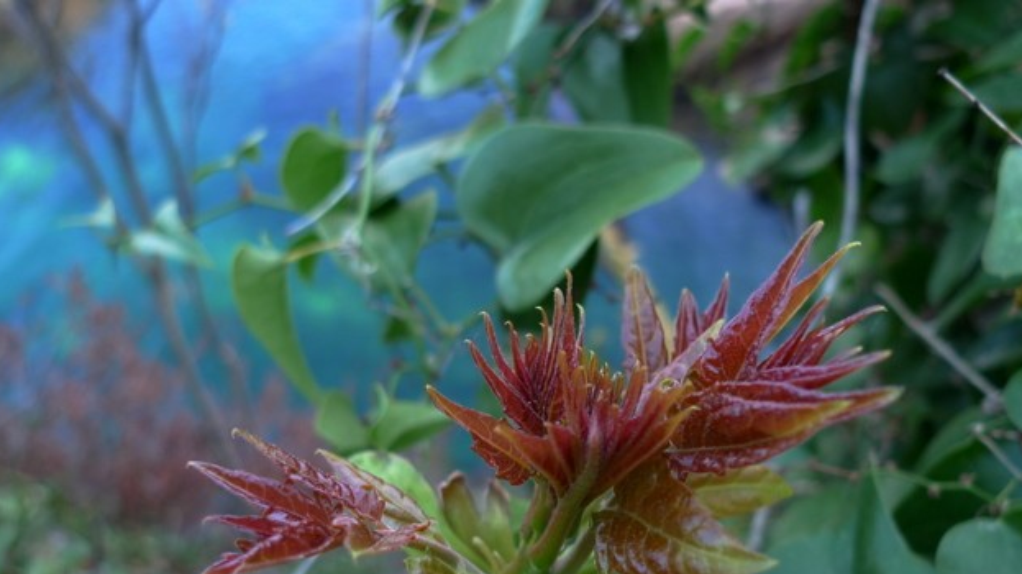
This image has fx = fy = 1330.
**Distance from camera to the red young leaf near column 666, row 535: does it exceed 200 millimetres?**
yes

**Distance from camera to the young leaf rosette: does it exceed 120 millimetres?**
yes

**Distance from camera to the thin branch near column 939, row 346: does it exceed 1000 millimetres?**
no

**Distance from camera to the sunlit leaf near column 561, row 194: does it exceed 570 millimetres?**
no

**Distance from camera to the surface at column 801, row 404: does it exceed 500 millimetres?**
no

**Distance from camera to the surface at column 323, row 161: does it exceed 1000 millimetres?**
no

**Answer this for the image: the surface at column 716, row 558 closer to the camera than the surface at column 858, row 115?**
yes

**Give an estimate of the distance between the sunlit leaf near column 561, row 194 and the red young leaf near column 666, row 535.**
182 millimetres

